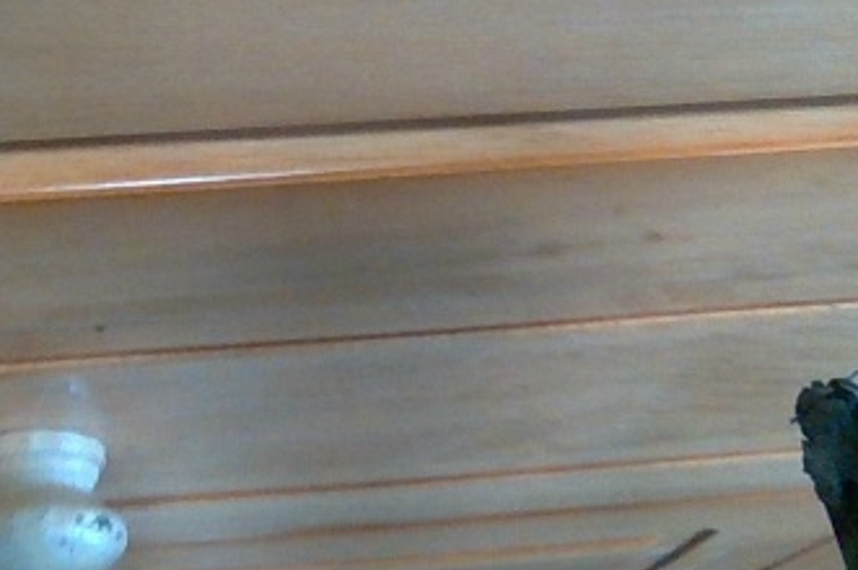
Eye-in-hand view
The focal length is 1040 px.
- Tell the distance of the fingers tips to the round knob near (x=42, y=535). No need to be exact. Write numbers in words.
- Sixty-two millimetres.
